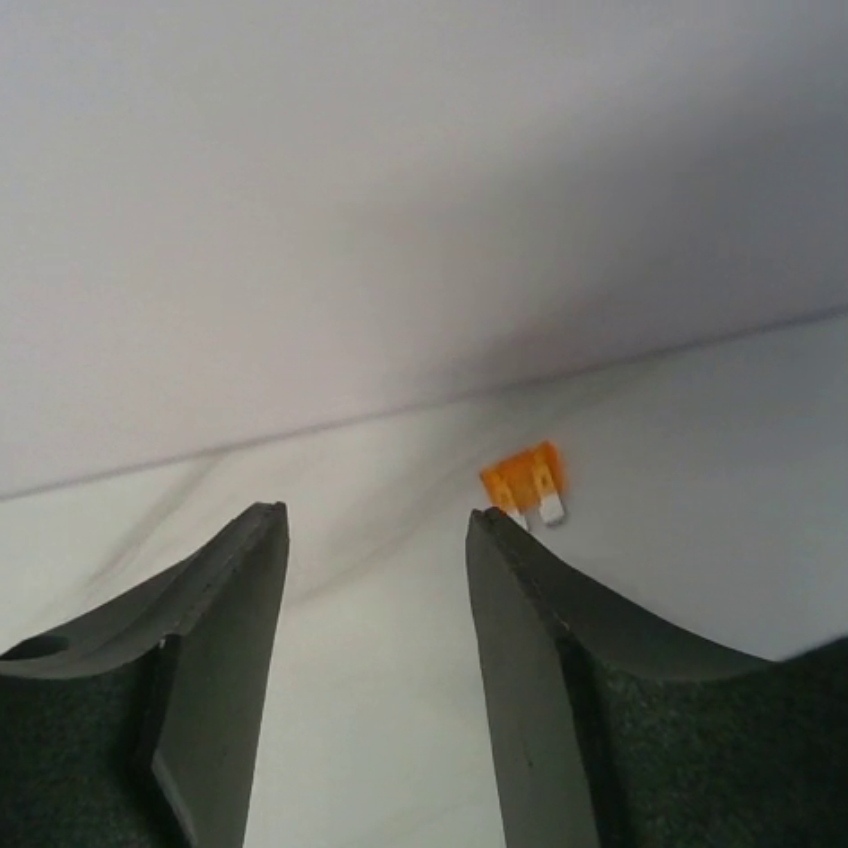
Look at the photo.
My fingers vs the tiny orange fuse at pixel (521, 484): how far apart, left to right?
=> 3.7 cm to the right to line up with the tiny orange fuse at pixel (521, 484).
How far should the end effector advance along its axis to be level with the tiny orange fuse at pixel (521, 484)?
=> I'd say 1.8 cm.
